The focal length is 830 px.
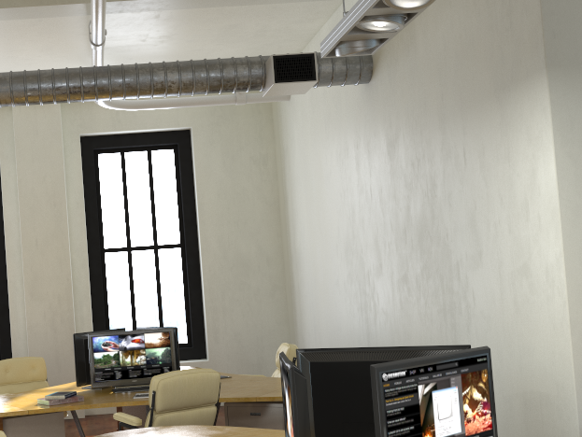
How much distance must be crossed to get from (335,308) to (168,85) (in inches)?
134

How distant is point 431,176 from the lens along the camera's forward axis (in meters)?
6.97

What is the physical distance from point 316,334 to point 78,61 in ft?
14.5

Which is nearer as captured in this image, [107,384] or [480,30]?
[480,30]

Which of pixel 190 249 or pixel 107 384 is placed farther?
pixel 190 249

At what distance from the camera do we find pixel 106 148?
1173cm

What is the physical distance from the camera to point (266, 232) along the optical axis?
11938 mm

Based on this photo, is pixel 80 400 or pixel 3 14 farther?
pixel 3 14

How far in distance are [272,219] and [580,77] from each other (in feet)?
22.7

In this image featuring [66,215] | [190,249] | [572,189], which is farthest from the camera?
[190,249]

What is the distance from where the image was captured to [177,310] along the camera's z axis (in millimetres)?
19546

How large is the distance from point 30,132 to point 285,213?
3.70m

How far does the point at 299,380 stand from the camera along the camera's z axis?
3.29m

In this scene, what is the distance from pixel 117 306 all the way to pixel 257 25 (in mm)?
11007

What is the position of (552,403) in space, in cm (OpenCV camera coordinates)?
(154, 113, 541)

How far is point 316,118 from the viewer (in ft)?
32.8

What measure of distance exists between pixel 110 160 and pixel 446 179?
13.5 m

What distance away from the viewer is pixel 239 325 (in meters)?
11.7

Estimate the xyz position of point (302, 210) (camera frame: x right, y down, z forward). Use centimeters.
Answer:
(12, -10, 1083)

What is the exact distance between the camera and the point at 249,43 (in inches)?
388

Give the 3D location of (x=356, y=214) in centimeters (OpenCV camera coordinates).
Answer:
(63, -4, 877)

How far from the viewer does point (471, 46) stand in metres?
6.22

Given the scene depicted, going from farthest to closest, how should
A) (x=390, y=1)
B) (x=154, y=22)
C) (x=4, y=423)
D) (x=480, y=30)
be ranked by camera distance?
(x=154, y=22) → (x=4, y=423) → (x=480, y=30) → (x=390, y=1)
